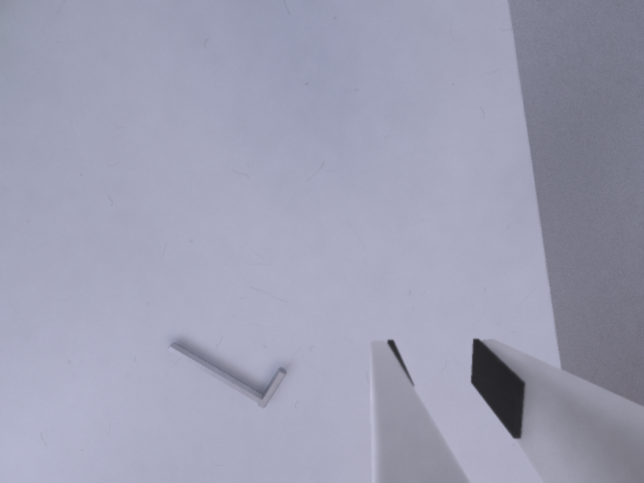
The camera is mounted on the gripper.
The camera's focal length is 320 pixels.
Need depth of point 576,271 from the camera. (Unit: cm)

109.3 cm.

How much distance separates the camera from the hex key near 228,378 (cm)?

18.6 cm.

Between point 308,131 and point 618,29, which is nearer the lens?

Point 308,131.

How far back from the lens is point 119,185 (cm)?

17.8 cm.

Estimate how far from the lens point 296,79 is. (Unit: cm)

16.7 cm.

